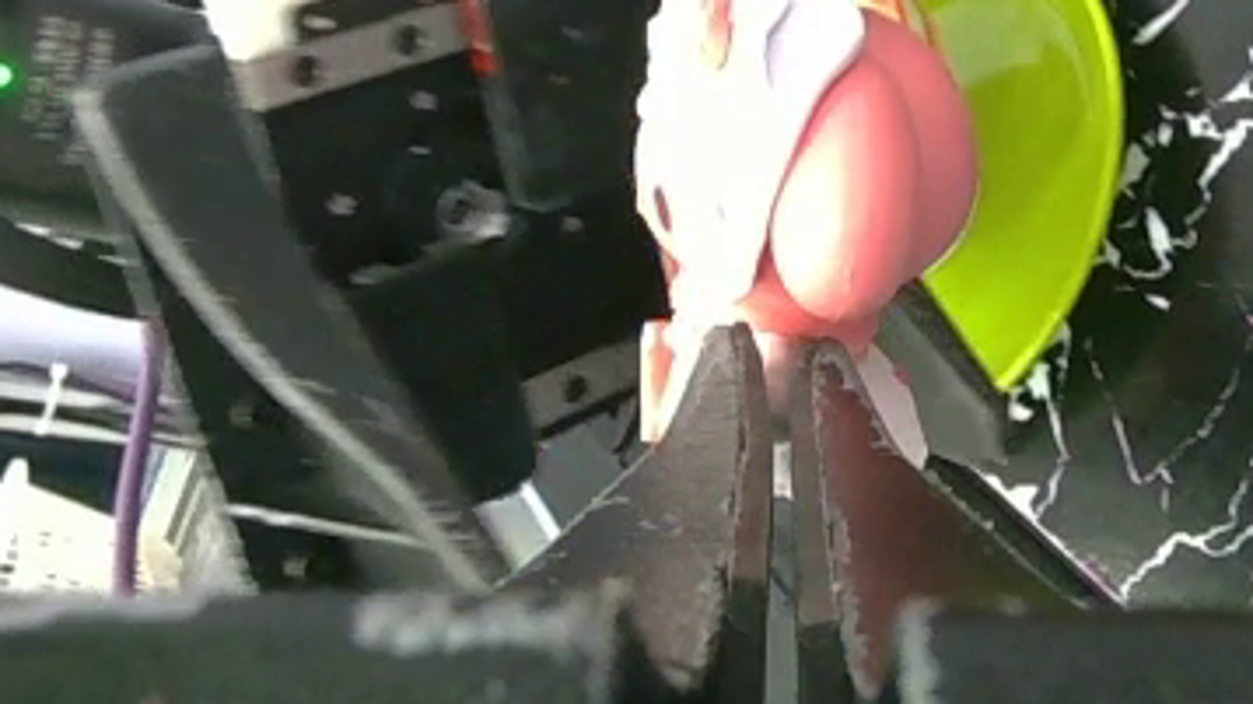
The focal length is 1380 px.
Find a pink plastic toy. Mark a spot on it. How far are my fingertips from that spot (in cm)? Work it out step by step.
Where the fingertips would meet: at (781, 369), depth ≈ 14.9 cm
Pink plastic toy: at (803, 113), depth ≈ 13.1 cm
Ahead = object depth - fingertip depth = 13.1 - 14.9 = -1.8 cm
Right of the fingertips ≈ 0.2 cm
Down from the fingertips ≈ -2.7 cm
Straight-line distance = sqrt(ahead^2 + right^2 + down^2) = sqrt((-1.8)^2 + 0.2^2 + (-2.7)^2) = 3.3 cm
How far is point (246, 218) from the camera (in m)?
0.214
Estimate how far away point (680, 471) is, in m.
0.103
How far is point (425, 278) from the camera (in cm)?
25.3
